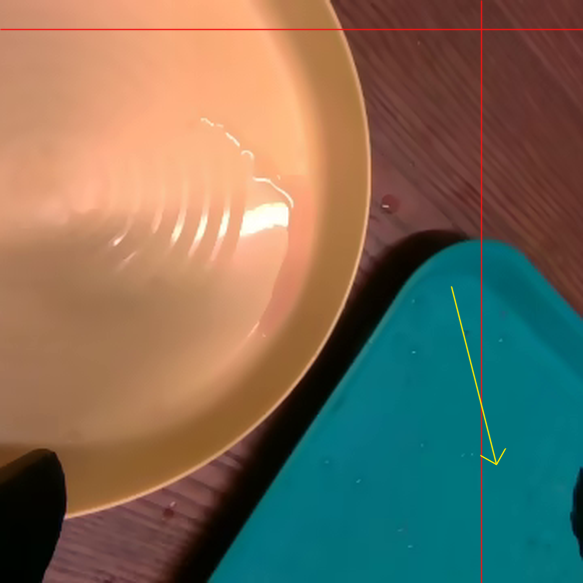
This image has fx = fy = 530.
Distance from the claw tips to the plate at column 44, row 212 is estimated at 12 centimetres.
